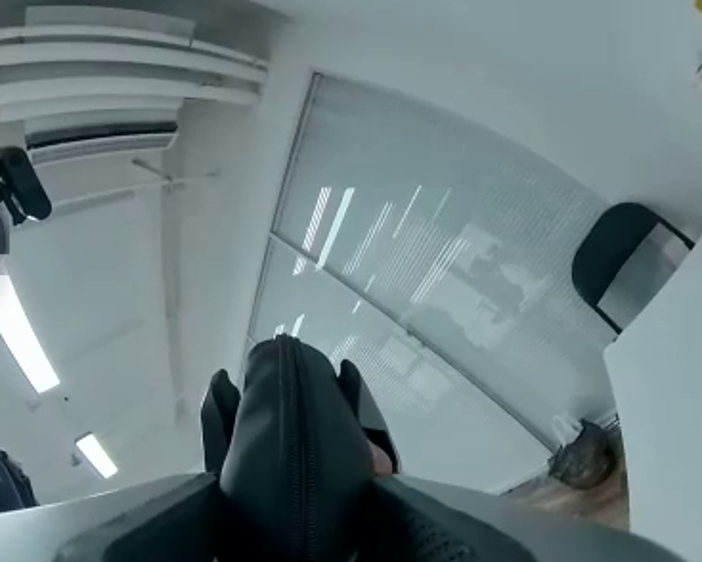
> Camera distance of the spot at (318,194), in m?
1.821
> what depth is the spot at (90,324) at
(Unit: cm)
206.0
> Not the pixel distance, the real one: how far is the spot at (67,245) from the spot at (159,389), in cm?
255.7
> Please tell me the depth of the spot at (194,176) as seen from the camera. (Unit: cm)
214.7
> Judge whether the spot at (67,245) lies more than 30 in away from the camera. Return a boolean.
True
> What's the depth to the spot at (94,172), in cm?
161.0
